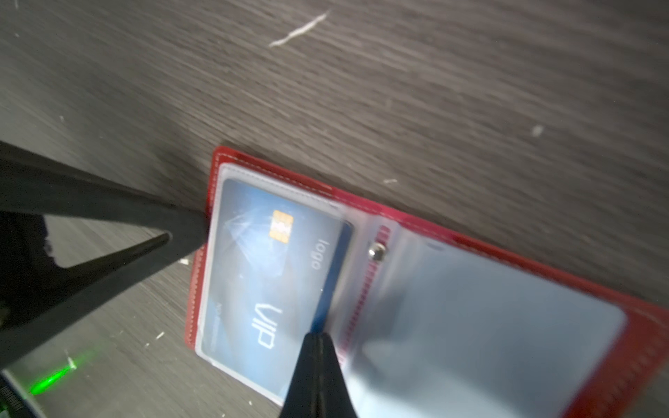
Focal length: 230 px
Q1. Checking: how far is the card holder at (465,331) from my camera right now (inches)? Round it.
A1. It's about 3 inches away.

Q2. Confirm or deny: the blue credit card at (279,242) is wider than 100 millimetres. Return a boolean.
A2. False

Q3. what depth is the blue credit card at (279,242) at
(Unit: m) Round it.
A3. Depth: 0.09 metres.

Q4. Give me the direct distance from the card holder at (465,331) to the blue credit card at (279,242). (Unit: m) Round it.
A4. roughly 0.07 metres

